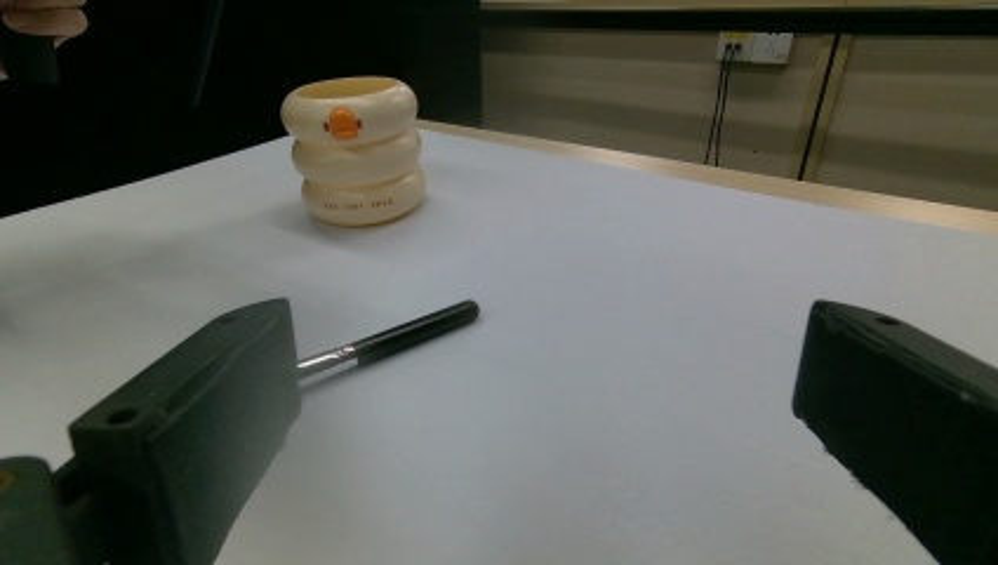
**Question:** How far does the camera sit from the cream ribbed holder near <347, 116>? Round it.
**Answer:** 14 inches

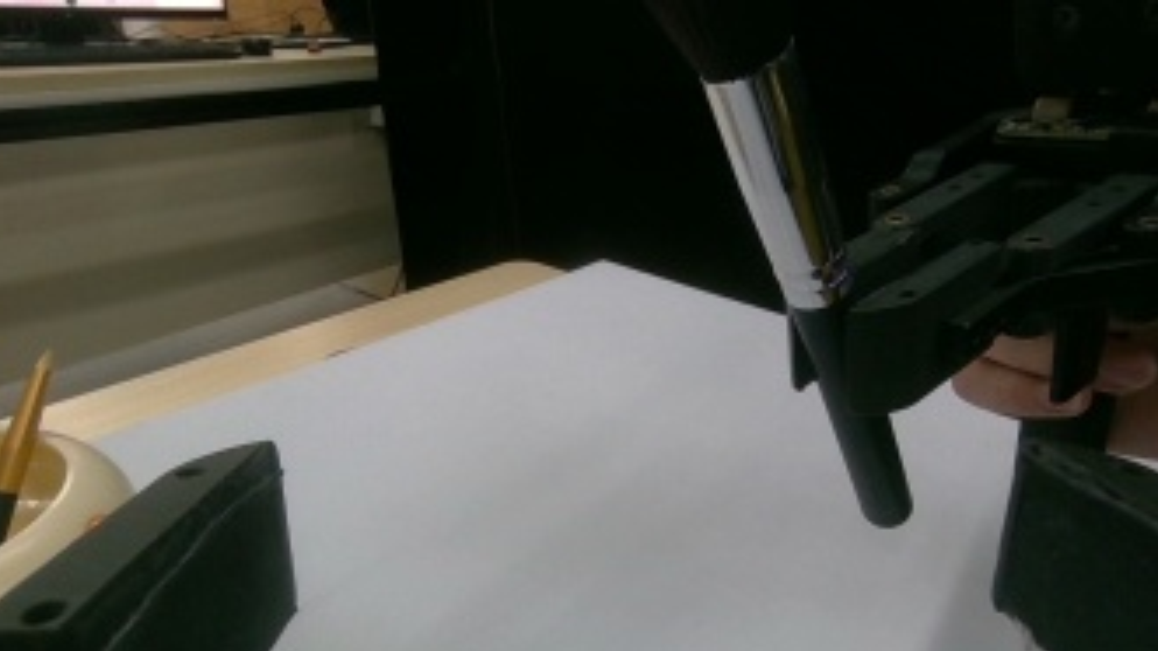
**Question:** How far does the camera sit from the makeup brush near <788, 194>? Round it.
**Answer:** 5 inches

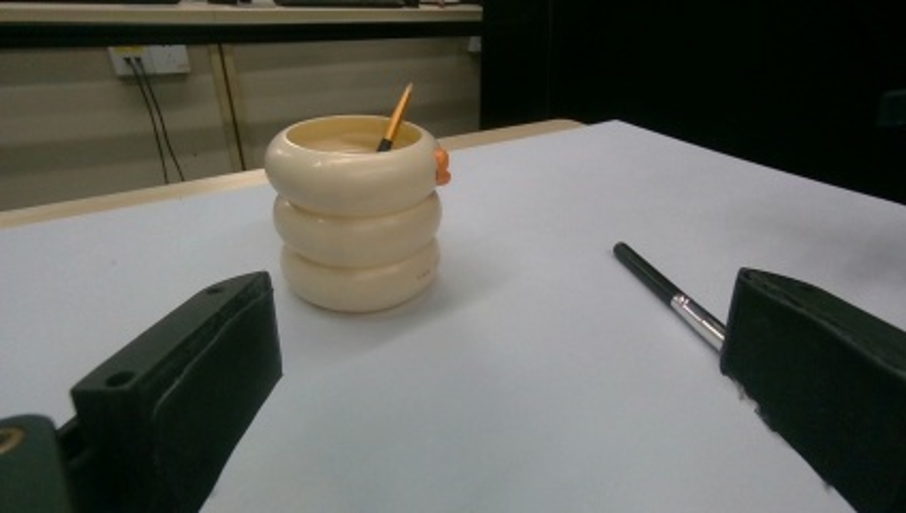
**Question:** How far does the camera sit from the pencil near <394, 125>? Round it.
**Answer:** 12 inches

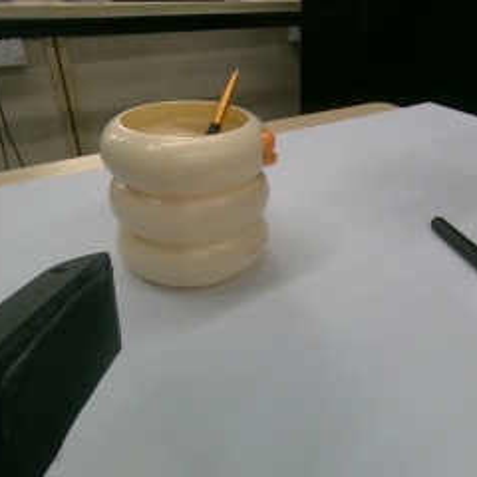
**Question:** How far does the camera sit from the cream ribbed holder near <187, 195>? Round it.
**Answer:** 9 inches

